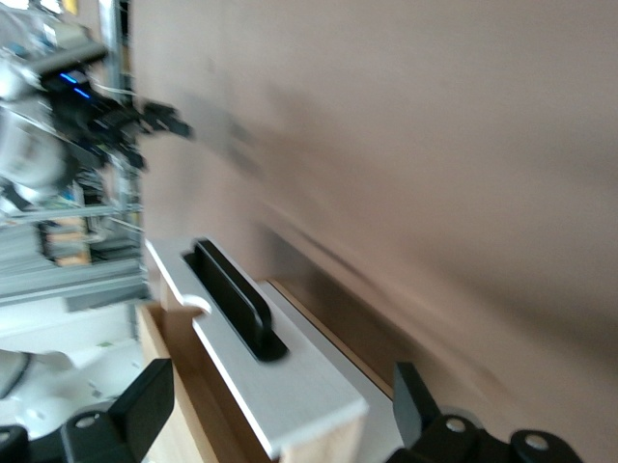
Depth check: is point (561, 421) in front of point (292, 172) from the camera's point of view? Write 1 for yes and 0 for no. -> 1
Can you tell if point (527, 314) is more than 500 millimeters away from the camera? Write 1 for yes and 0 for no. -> 0
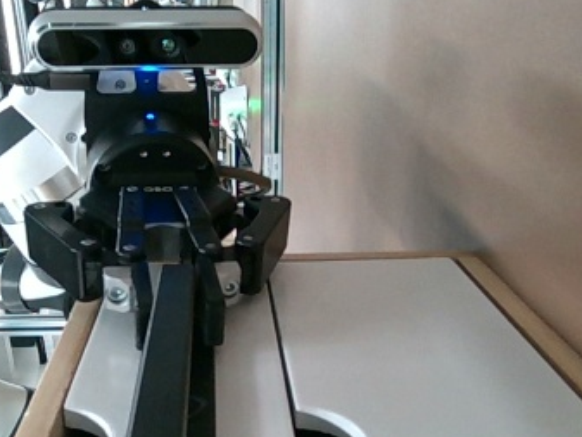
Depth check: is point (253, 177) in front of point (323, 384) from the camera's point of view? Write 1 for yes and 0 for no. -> 0
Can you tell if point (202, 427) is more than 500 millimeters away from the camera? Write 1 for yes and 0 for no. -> 0
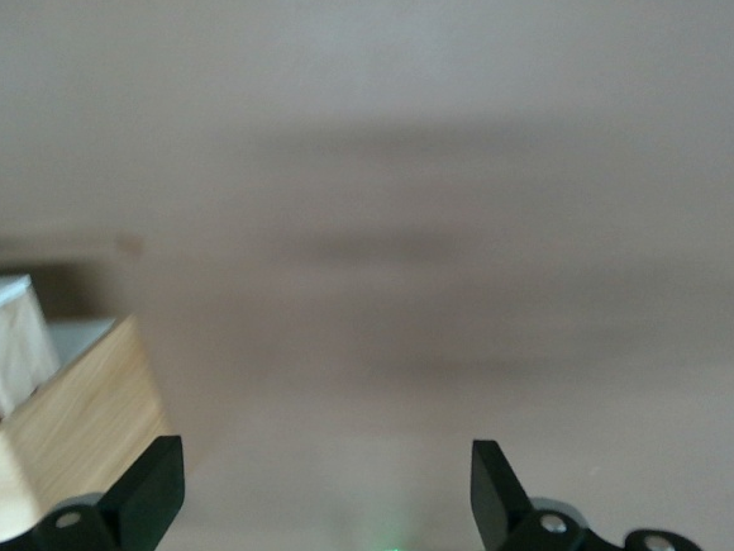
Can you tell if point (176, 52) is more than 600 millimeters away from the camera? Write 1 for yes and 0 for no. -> 0
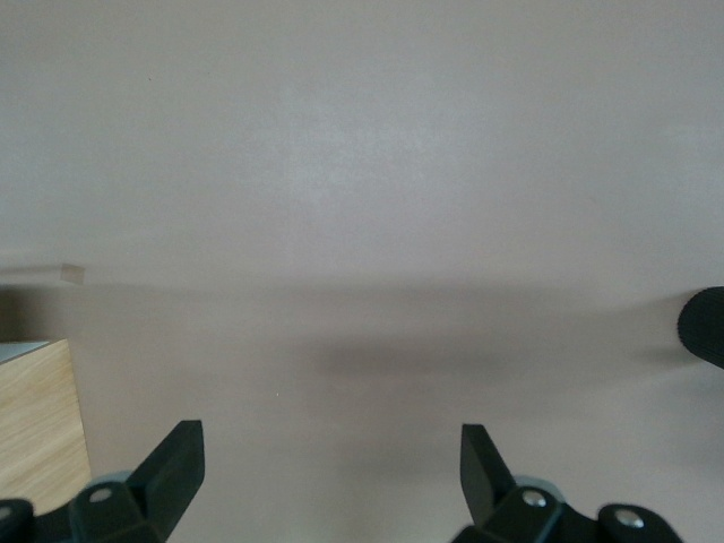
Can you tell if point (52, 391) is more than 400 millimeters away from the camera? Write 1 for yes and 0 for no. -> 1
